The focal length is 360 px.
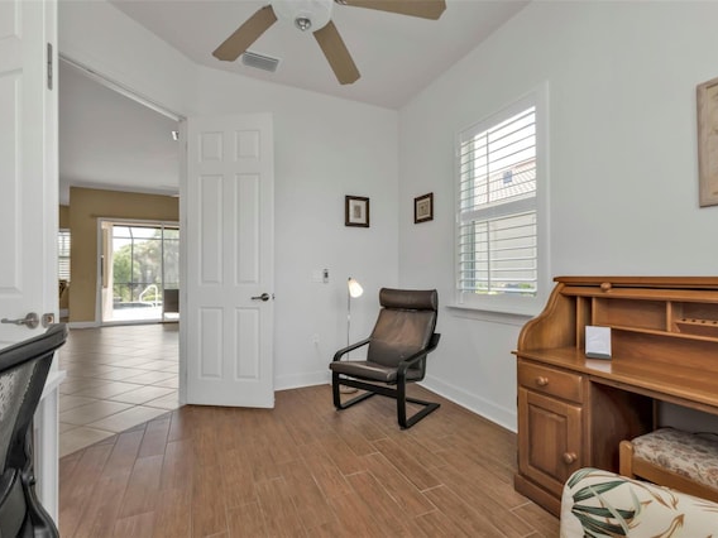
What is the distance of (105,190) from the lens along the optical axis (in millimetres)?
7547

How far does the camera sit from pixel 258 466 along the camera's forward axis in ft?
6.95

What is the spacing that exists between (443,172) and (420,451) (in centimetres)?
235

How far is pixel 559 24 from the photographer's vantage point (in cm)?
226

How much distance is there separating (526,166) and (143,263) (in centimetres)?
822

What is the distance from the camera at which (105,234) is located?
25.2ft

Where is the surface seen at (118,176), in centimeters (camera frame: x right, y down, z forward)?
(-439, -169, 671)

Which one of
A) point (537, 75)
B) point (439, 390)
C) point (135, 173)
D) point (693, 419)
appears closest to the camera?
point (693, 419)

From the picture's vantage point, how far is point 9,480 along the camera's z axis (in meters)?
0.82

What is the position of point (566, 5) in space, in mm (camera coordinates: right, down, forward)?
(1279, -1620, 2204)

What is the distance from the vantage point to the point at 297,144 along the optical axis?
3651 mm

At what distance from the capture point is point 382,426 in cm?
264

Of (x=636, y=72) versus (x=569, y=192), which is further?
(x=569, y=192)

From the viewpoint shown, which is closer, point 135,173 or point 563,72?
point 563,72

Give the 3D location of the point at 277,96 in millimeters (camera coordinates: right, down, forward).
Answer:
(-799, -1694, 3583)

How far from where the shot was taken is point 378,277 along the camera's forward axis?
3975 millimetres

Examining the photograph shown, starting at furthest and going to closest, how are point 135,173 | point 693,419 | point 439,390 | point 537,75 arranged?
1. point 135,173
2. point 439,390
3. point 537,75
4. point 693,419

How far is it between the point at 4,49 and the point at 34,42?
0.12 metres

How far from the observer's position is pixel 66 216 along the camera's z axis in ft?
26.7

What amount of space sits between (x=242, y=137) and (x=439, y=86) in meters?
1.87

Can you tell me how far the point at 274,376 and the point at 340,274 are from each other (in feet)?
3.93

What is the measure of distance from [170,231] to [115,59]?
6242mm

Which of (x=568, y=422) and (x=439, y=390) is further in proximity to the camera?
(x=439, y=390)
